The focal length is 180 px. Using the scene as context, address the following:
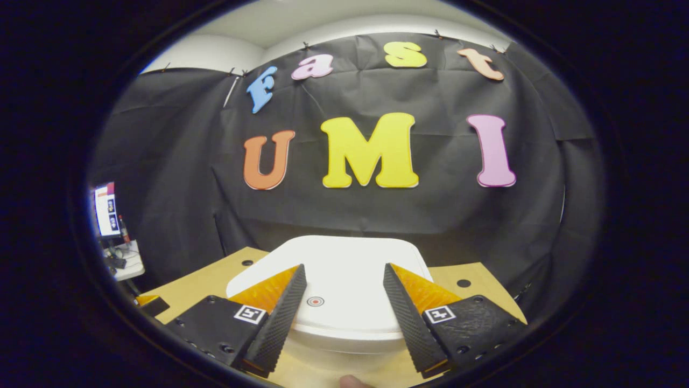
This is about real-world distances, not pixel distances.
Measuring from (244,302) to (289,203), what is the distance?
658 mm

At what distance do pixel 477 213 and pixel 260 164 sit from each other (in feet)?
3.08

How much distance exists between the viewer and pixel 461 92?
0.41 m

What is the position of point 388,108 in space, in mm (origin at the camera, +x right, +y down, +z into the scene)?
(156, -382, 533)

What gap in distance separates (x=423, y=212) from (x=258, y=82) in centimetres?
122.0

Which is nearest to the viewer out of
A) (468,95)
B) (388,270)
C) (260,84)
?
(388,270)

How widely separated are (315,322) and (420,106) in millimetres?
694

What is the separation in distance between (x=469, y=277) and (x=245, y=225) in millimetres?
1073

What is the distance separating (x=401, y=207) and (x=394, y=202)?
1.22 inches

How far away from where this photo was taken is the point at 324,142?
0.63 metres

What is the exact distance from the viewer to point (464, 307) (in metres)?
0.06

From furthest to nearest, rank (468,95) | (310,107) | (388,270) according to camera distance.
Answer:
(310,107) → (468,95) → (388,270)

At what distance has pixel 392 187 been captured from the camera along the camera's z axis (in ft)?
1.87

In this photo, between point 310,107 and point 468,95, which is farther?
point 310,107

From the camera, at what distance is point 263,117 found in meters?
0.71

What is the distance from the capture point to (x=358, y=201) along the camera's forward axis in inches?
24.39

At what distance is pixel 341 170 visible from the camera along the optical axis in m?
0.62

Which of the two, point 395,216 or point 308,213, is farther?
point 308,213

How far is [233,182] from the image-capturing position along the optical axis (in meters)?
0.79

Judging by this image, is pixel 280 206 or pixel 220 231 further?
pixel 220 231

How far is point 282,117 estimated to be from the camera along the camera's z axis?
2.228 ft

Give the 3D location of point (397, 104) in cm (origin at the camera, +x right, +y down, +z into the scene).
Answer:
(18.8, -40.2, 52.0)

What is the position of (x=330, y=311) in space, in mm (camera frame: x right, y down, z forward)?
(-13, 100, 110)
